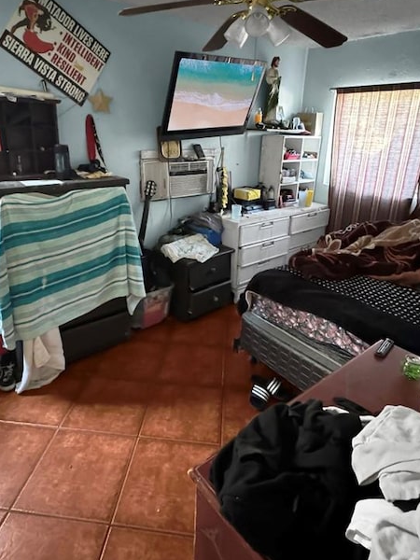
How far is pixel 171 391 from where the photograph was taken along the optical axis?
233 cm

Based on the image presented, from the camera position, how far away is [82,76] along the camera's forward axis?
8.17 feet

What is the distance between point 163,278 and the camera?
305 centimetres

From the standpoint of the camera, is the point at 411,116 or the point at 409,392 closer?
the point at 409,392

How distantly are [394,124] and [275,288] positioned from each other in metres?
2.14

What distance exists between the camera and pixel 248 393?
2339 millimetres

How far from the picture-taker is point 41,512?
156 centimetres

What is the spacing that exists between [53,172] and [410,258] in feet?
7.77

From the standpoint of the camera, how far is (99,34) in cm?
250

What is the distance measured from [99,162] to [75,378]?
1471 mm

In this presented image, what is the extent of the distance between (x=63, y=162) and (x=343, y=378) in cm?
200

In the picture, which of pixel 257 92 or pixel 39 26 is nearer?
pixel 39 26

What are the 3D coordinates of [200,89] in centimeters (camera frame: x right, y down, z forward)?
(-8, -143, 286)

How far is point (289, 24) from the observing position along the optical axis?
5.46ft

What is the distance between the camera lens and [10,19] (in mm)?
2135

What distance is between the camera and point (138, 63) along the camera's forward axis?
9.05 ft

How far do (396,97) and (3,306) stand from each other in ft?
11.3

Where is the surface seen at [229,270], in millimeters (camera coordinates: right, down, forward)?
(157, -83, 3267)

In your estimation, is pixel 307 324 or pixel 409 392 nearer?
pixel 409 392

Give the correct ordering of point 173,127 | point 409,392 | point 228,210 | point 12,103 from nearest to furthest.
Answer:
point 409,392
point 12,103
point 173,127
point 228,210

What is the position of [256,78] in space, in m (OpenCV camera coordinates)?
(0.37, -1.65, 3.14)

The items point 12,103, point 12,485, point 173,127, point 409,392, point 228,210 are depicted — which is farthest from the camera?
point 228,210

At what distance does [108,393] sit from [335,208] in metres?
2.91
